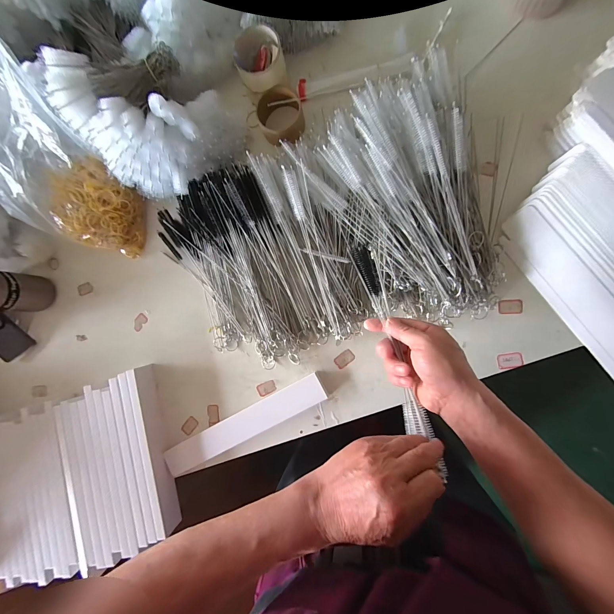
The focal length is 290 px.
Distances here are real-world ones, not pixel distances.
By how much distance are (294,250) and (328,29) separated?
390 millimetres

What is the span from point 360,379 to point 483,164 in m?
0.42

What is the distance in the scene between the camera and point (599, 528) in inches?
9.14

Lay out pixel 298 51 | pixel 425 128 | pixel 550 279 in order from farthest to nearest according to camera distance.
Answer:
1. pixel 298 51
2. pixel 550 279
3. pixel 425 128

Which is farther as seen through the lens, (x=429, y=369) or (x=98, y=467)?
(x=98, y=467)

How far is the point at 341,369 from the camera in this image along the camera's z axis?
0.52m

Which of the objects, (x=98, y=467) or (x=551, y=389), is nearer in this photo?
(x=98, y=467)

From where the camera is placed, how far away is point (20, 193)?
0.45 m

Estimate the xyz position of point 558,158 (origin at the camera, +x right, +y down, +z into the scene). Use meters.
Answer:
(0.391, -0.231, 0.446)

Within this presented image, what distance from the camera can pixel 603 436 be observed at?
100.5 cm

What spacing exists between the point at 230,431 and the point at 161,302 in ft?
0.96

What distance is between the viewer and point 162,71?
467mm

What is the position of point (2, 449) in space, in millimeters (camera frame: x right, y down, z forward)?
(-613, 287, 578)

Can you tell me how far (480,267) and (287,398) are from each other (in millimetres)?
395

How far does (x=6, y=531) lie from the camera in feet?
1.90

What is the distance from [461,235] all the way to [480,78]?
27.9 cm

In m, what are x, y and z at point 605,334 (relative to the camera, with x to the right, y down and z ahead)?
(0.448, 0.041, 0.431)

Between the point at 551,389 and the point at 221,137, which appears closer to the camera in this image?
the point at 221,137

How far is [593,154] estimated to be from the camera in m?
0.41

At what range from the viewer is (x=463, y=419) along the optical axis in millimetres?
292

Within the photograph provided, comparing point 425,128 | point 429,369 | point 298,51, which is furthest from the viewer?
point 298,51

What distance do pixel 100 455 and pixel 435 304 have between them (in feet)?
2.21

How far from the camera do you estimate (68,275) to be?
611 mm
